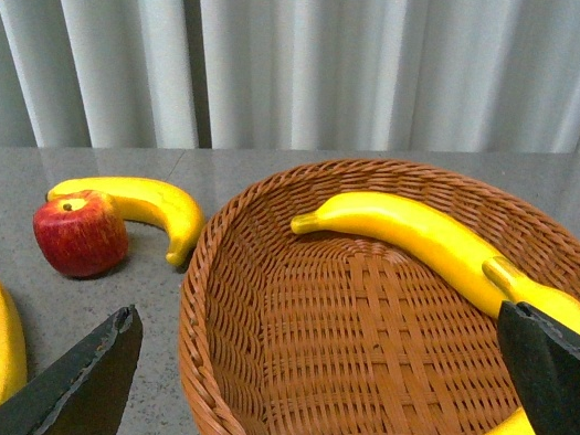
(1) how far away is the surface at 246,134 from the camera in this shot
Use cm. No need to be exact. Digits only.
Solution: 64
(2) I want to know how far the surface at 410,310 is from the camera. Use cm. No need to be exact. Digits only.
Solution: 32
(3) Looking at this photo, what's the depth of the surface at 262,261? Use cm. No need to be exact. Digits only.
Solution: 35
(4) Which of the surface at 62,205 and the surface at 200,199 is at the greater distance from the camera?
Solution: surface at 200,199
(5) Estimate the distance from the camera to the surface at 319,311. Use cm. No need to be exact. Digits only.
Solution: 32
